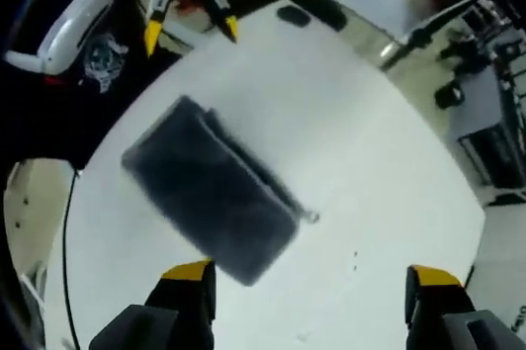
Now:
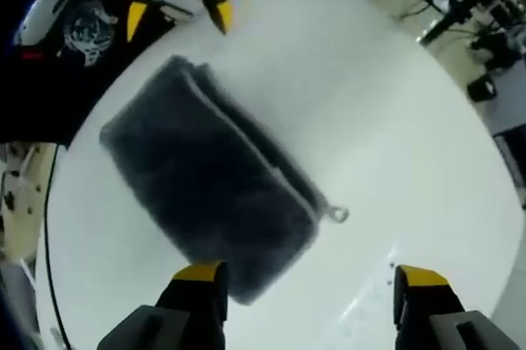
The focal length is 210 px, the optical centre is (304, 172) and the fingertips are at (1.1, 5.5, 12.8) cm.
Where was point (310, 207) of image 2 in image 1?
[292, 213]
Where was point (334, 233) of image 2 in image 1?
[311, 232]
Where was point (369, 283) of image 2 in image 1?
[343, 271]
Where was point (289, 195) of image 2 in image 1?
[277, 205]
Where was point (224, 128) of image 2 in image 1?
[229, 157]
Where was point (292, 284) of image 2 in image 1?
[279, 271]
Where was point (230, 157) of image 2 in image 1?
[234, 179]
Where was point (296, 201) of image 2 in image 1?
[282, 209]
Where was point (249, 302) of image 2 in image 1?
[250, 283]
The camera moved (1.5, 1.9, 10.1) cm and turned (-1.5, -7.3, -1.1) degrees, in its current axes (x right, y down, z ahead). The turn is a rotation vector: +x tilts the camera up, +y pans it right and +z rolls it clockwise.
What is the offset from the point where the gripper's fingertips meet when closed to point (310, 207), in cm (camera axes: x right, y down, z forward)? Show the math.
Match in image 1: (292, 213)
Lens distortion: small
Corrected for the turn = (292, 213) rotated by (1.5, 7.3, 1.1) degrees = (318, 207)
Disparity in x = 318 − 310 = 8 px, too small to triangulate
Estimated depth ≈ 24.9 cm
Right of the camera ≈ 0.8 cm
Down from the camera ≈ 4.3 cm
Offset = (right, down, depth) − fingertips = (0.8, 4.3, 24.9) − (1.1, 5.5, 12.8) = (-0.3, -1.2, 12.1) cm
Between the fingers? no
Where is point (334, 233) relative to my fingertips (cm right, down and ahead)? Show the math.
Match in image 1: (311, 232)
Lens distortion: small
Corrected for the turn = (311, 232) rotated by (1.5, 7.3, 1.1) degrees = (337, 227)
Disparity in y = 227 − 233 = -6 px, too small to triangulate
Estimated depth ≈ 28.3 cm
Right of the camera ≈ 4.3 cm
Down from the camera ≈ 8.7 cm
Offset = (right, down, depth) − fingertips = (4.3, 8.7, 28.3) − (1.1, 5.5, 12.8) = (3.2, 3.2, 15.5) cm
Between the fingers? no
